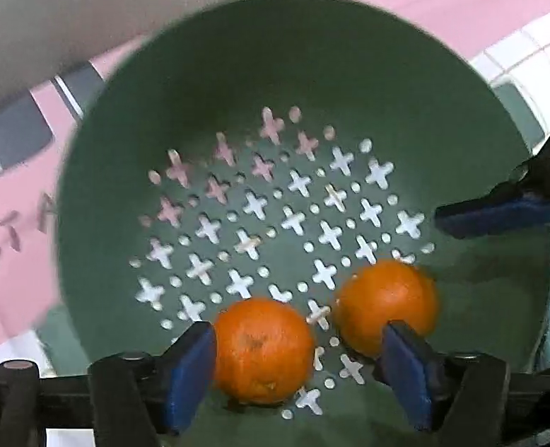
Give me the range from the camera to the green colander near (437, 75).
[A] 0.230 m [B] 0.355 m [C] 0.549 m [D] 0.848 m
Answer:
[A]
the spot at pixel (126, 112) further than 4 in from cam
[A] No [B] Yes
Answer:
[B]
